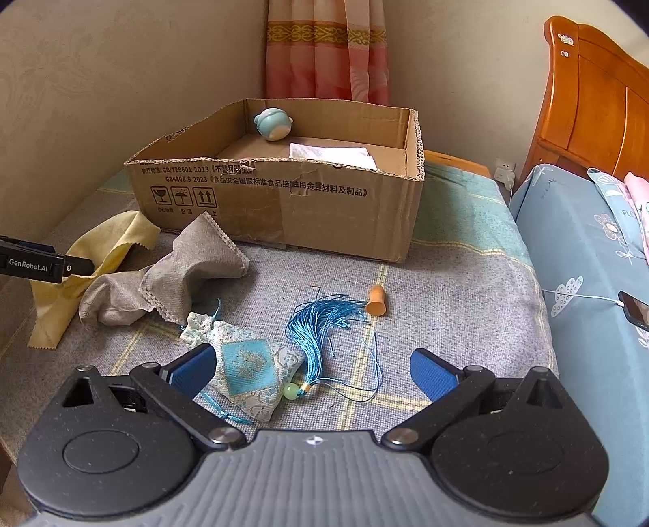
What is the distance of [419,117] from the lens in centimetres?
102.3

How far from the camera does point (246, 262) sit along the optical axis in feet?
0.756

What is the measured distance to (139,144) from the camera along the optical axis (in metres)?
0.423

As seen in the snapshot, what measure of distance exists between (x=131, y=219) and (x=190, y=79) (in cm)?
43.9

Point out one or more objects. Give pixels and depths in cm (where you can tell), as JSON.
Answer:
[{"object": "blue round plush toy", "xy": [274, 124], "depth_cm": 36.3}, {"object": "folded white cloth", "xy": [333, 156]}, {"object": "embroidered sachet", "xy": [243, 365], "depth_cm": 16.0}]

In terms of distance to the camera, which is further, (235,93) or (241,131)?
(235,93)

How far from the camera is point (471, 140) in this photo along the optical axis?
1.015m

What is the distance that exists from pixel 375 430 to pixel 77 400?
14.3 centimetres

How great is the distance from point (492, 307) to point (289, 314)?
0.506 ft

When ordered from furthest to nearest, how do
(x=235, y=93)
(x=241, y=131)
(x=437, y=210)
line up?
(x=235, y=93) → (x=241, y=131) → (x=437, y=210)

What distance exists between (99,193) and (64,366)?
0.940 feet

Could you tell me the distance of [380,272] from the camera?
0.232 meters

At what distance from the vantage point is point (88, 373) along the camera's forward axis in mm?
70

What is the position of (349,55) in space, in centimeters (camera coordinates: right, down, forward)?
(9.3, -60.2, 64.8)

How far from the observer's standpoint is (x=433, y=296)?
216 mm

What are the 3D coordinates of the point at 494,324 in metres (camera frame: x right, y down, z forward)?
(0.134, 0.034, 0.195)

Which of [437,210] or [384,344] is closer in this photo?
[384,344]

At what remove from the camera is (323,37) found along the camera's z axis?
612mm
